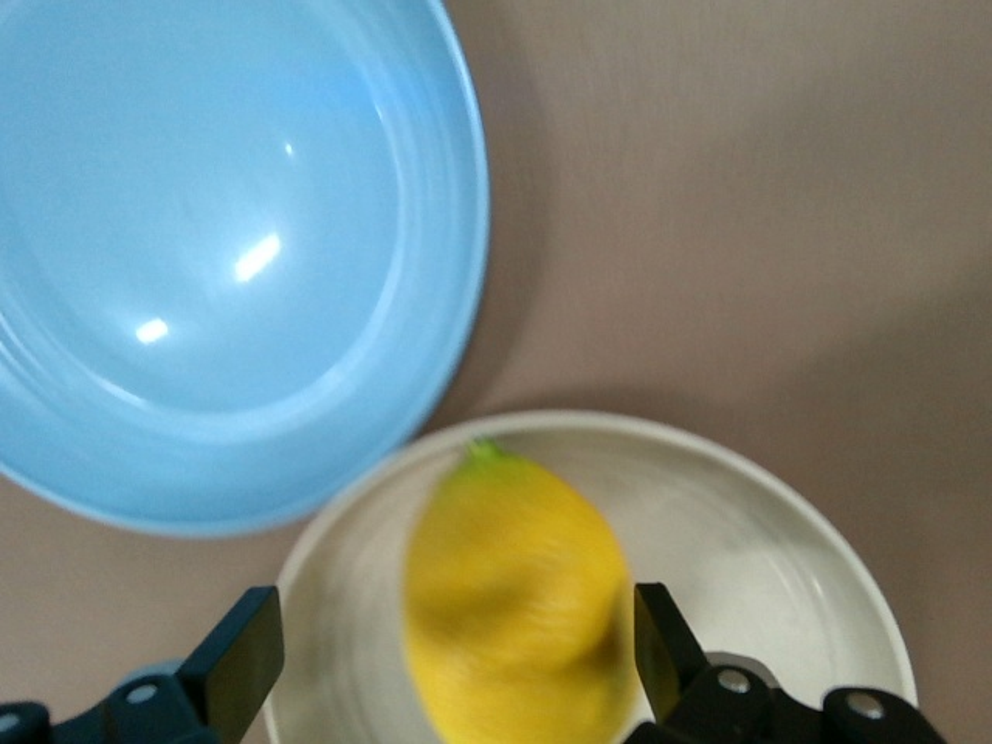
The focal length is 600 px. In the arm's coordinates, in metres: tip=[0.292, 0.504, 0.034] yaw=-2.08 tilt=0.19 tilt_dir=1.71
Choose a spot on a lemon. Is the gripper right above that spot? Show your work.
Lemon: pixel (520, 606)
Going straight down, the gripper lands at: (460, 592)
Error right in the picture ≈ 0.017 m
Error up in the picture ≈ 0.004 m
Picture right, in the arm's axes = (cos(yaw), sin(yaw)) = (cos(-2.08), sin(-2.08)) = (-0.487, -0.873)
Picture up, in the arm's axes = (-sin(yaw), cos(yaw)) = (0.873, -0.487)
Move = error right · picture right + error up · picture up = 0.017 · (-0.487, -0.873) + 0.004 · (0.873, -0.487) = (-0.005, -0.017) m
New position = tip + move = (0.292, 0.504) + (-0.005, -0.017) = (0.287, 0.487) m
Distance to move = √((-0.005)² + (-0.017)²) = 0.018 m
Lined up (within 0.02 m)? 0.018 < 0.02, so yes
